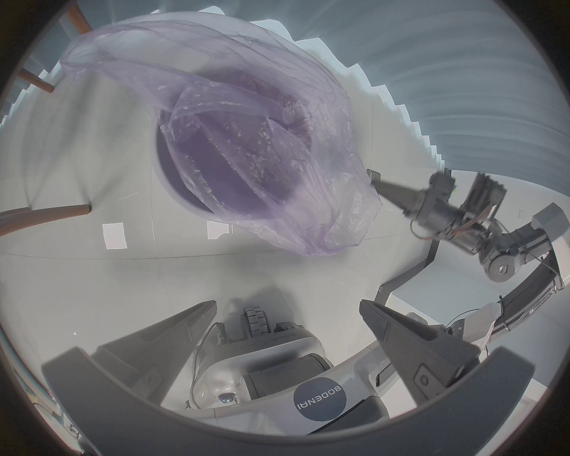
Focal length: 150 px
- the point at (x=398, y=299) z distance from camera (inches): 32
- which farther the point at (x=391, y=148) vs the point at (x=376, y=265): point at (x=376, y=265)
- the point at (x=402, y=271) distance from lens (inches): 43
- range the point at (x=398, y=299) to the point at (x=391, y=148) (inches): 36
